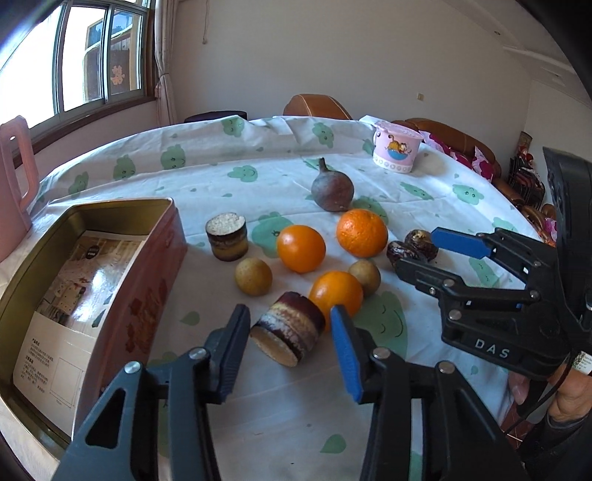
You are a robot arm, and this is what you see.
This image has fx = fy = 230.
If you measured straight from the open red tin box near (148, 296) to point (411, 327) with a ruler, what would you get?
1: 35.1 cm 2: 18.1 cm
-> 2: 18.1 cm
Compare the depth of the brown pear-shaped fruit near (332, 188) and the open red tin box near (148, 296); which is closer to the camera?
1: the open red tin box 2: the brown pear-shaped fruit
-> 1: the open red tin box
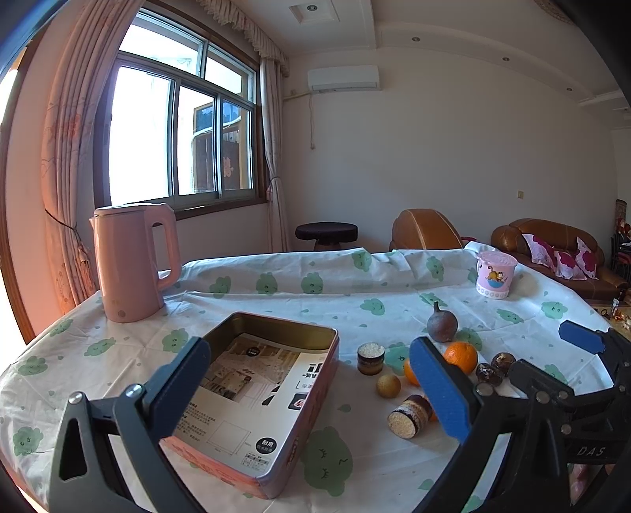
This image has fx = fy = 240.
If you measured straight from point (208, 110) to the pink kettle near (131, 261) with a ruler, what would you get?
1: 122.7 cm 2: 264.5 cm 3: 180.1 cm 4: 83.5 cm
-> 3: 180.1 cm
Compare the depth of the pink kettle near (131, 261) and point (241, 247); which is closer to the camera?
1: the pink kettle near (131, 261) 2: point (241, 247)
-> 1: the pink kettle near (131, 261)
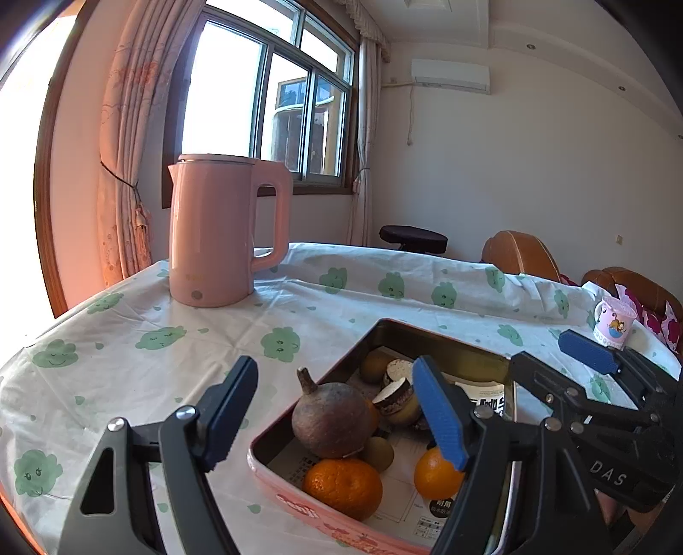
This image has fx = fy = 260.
If you measured straight from the cloud-print cloth near (170, 341) to the pink kettle near (222, 230) with a ruler, what would you get?
1: 7.7 cm 2: 16.2 cm
-> 2: 16.2 cm
Compare the depth of point (362, 343) and the pink kettle near (222, 230); which is closer to the camera?
1: point (362, 343) 2: the pink kettle near (222, 230)
-> 1: point (362, 343)
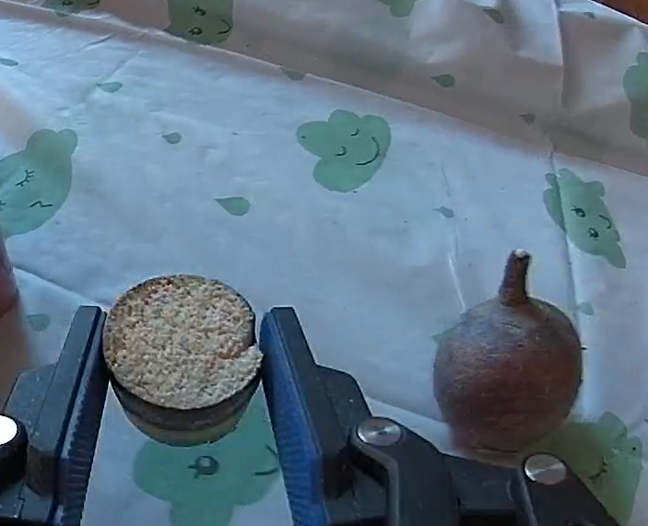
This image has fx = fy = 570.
If you measured straight from point (266, 497) to point (2, 297) with a ruler, what would you get?
1: 17.3 cm 2: 10.6 cm 3: 6.4 cm
-> 2: 10.6 cm
Compare the depth of the brown pomegranate-like fruit near (507, 372) and point (443, 256); which is closer to the camera?
1: the brown pomegranate-like fruit near (507, 372) 2: point (443, 256)
-> 1: the brown pomegranate-like fruit near (507, 372)
